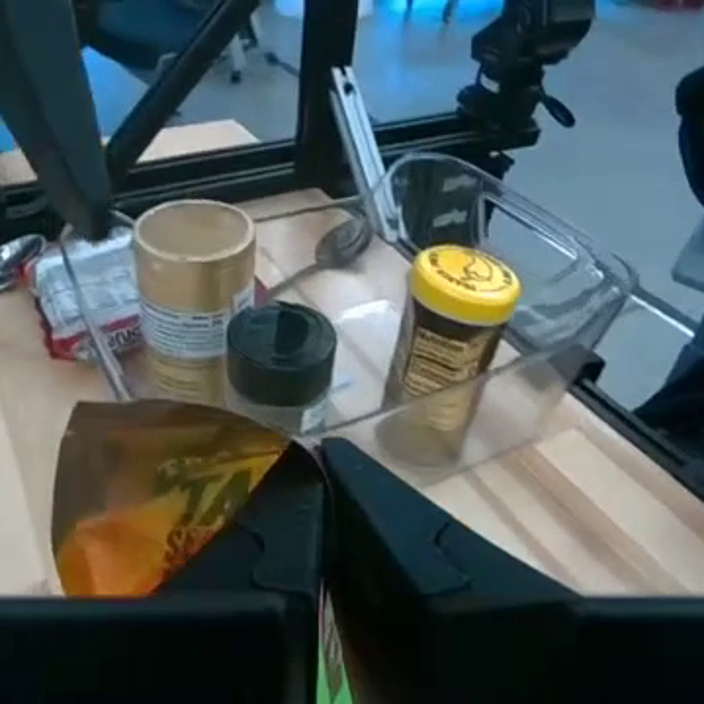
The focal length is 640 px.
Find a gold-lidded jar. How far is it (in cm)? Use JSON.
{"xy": [450, 352], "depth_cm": 28.8}
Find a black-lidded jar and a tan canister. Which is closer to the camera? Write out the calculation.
Black-lidded jar: pixel (282, 356), depth: about 24.7 cm
Tan canister: pixel (196, 294), depth: about 29.7 cm
Compare the depths: 24.7 < 29.7
Closer: black-lidded jar
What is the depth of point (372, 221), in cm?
49.4
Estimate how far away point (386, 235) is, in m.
0.48
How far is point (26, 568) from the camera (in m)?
0.29
